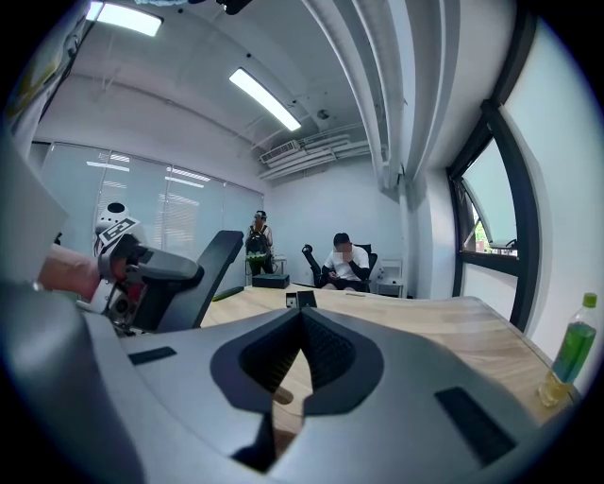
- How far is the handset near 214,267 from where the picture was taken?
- Maybe 0.155 metres.
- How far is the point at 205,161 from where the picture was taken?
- Maybe 2.331 metres.
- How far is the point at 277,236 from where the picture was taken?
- Maybe 3.600 metres.
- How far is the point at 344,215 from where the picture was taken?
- Maybe 2.707 metres.
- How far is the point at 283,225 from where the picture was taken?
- Maybe 3.511 metres.
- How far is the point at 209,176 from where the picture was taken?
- Maybe 2.452 metres.
